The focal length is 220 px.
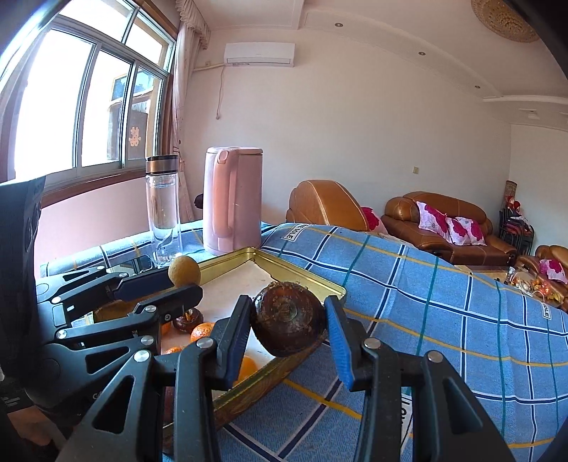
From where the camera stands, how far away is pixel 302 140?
227.6cm

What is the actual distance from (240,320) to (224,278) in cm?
26.6

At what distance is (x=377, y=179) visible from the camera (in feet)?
8.042

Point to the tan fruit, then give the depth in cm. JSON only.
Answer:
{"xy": [184, 272], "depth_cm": 15.1}

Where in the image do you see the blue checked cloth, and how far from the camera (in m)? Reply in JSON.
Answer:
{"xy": [426, 295], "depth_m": 0.313}

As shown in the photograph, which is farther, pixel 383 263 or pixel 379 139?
pixel 379 139

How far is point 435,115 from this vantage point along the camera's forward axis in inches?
82.52

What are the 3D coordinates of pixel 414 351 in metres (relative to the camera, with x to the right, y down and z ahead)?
(0.168, 0.141, 0.227)

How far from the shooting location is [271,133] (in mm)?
2230

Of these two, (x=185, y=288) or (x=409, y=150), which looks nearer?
(x=185, y=288)

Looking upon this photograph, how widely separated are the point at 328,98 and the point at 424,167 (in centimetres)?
154.9

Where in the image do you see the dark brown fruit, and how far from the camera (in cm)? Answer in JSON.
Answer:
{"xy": [288, 318], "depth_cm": 10.7}

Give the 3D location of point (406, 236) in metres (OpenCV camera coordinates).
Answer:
(1.218, -0.081, 1.977)

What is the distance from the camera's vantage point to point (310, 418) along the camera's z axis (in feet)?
0.502

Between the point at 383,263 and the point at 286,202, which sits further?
the point at 286,202

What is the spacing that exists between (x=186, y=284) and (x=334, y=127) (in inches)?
101.12

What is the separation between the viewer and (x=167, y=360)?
6.6 centimetres

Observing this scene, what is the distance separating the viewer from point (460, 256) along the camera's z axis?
1.767 m

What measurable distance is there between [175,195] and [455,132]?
11.801 feet

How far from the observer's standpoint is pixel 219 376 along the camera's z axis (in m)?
0.062
